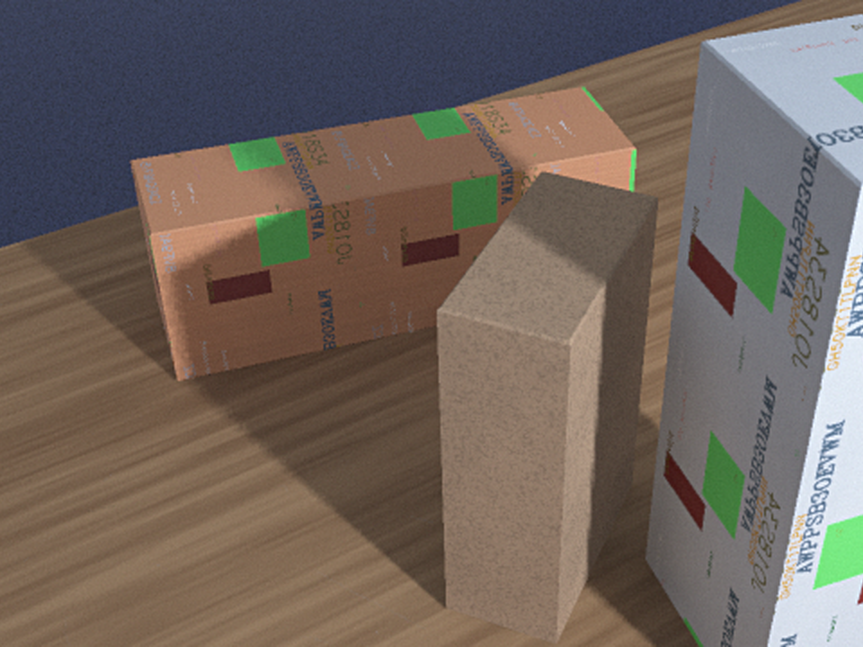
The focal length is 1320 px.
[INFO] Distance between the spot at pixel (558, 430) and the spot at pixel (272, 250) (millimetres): 181 millimeters
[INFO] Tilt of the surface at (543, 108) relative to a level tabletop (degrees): 0 degrees
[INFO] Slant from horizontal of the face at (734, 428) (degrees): 90 degrees
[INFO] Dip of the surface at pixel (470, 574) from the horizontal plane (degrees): 90 degrees
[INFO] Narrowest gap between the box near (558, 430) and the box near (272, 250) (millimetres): 87 millimeters
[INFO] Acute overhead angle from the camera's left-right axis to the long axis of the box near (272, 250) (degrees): 17 degrees
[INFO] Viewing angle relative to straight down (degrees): 52 degrees
